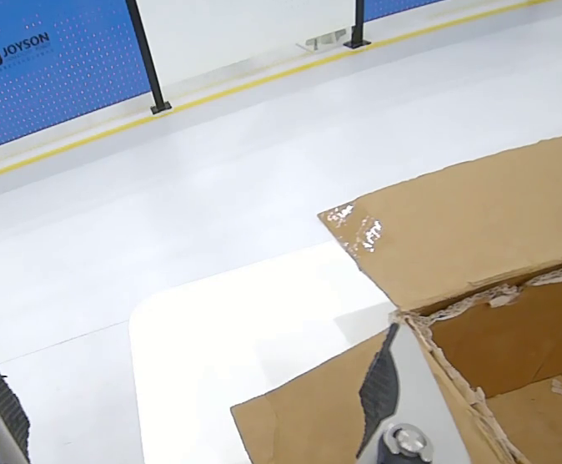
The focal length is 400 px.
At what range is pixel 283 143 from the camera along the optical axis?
222.0 centimetres

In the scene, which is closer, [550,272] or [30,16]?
[550,272]

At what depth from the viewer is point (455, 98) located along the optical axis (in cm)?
241.6

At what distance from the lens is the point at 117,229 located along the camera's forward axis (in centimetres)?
177.8

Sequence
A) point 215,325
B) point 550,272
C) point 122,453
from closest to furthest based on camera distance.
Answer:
point 550,272 → point 215,325 → point 122,453

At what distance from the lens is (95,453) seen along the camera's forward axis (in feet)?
3.241

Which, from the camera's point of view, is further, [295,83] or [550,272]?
[295,83]

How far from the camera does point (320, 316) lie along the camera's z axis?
18.12 inches

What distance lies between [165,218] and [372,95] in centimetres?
140.3

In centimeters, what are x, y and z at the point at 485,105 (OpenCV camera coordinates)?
(97.7, -60.1, 232.6)

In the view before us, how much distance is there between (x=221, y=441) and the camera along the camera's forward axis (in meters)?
0.344

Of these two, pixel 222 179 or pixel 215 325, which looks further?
pixel 222 179

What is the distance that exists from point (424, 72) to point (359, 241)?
8.721ft

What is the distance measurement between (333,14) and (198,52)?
0.911 m

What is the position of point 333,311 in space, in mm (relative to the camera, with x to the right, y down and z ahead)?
(59, 89, 465)

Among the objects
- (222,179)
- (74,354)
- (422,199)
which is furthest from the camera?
(222,179)

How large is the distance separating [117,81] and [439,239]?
2.696 metres

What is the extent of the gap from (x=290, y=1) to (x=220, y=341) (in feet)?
9.206

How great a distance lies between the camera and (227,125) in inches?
96.80

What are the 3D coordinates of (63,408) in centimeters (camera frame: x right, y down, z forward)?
(-67.7, 55.3, 109.2)

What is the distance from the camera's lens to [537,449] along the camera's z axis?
0.342 m

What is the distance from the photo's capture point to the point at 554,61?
267.6cm

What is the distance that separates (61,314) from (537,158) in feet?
4.922
